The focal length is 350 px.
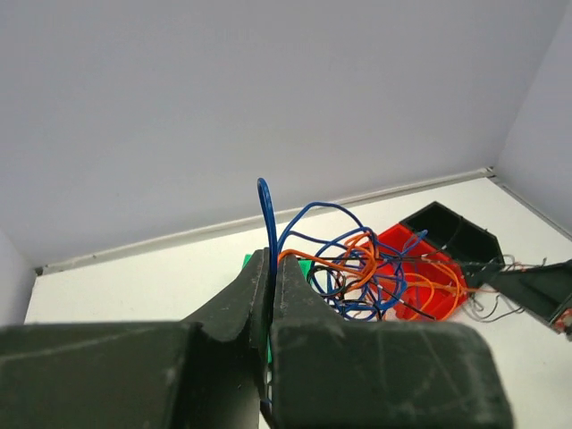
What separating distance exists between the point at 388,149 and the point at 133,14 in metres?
0.583

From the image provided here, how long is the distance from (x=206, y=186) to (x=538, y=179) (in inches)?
32.14

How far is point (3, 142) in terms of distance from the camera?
56.2 centimetres

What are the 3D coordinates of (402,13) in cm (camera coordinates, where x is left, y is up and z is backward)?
(-20.7, 37.4, -62.9)

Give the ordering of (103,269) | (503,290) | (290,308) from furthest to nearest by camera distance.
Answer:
(103,269), (503,290), (290,308)

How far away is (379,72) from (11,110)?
64.3 centimetres

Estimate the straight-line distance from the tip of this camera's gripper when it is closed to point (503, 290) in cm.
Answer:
34.3

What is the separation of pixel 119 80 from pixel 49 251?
0.406 m

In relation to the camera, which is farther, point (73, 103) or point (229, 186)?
point (229, 186)

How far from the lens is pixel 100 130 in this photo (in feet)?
1.964

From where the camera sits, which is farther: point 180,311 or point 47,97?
point 180,311

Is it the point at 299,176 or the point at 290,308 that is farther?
the point at 299,176

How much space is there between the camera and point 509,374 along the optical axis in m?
0.541

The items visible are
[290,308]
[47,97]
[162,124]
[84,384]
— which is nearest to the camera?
[84,384]

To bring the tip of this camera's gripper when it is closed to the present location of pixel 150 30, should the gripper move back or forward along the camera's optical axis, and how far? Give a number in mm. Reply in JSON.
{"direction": "forward", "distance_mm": 374}

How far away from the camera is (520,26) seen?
724mm

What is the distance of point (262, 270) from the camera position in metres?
0.117

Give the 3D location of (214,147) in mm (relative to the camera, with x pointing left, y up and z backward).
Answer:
(147, 142, -687)

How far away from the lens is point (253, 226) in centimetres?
81.6

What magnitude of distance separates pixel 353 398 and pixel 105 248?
840 millimetres

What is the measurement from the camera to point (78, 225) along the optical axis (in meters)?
0.706

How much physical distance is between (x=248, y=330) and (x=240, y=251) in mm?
687

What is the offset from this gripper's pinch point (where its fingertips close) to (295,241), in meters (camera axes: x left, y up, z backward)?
(-0.021, -0.032, -0.618)

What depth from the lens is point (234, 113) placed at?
656mm

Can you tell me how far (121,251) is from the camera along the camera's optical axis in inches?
30.11

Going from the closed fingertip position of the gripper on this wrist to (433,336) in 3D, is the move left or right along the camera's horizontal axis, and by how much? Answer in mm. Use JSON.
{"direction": "right", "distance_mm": 20}

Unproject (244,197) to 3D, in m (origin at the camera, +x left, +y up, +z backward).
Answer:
(0.100, 0.051, -0.792)
